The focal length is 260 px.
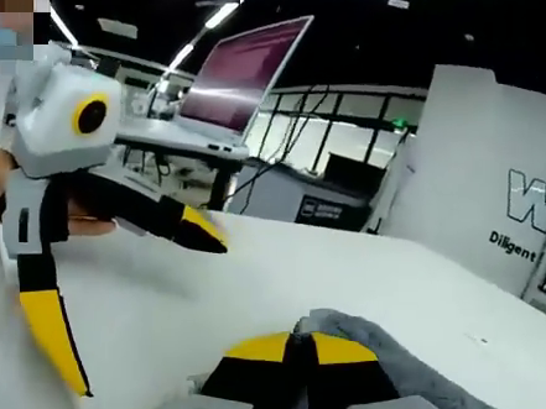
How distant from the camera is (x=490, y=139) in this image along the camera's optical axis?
6.022ft

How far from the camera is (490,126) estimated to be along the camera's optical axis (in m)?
1.83

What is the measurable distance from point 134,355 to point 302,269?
0.26m

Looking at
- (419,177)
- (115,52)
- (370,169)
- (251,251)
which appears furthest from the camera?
(115,52)

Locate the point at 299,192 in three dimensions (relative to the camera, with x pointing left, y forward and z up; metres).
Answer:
(-0.219, 2.202, 0.104)

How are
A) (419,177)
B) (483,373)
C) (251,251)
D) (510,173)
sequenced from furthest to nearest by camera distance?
1. (419,177)
2. (510,173)
3. (251,251)
4. (483,373)

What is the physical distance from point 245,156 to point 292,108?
546.1cm

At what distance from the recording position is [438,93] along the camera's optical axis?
7.355 ft

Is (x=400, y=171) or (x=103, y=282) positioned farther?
(x=400, y=171)

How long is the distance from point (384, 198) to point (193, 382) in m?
2.50

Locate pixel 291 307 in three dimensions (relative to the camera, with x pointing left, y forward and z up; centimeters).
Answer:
(-1.8, 25.4, -10.6)

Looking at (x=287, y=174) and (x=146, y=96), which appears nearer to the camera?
(x=287, y=174)

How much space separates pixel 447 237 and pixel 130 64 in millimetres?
6904

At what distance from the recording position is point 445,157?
2189mm

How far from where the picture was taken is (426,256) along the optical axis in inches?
28.79

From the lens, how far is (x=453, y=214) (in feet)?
6.85

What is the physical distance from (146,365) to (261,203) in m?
2.48

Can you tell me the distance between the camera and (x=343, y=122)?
13.885ft

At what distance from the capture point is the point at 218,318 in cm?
20.1

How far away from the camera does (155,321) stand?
0.552ft

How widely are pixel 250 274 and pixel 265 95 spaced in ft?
0.81

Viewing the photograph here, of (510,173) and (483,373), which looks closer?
(483,373)

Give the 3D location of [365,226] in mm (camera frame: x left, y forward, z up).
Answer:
(-929, 2508, -222)
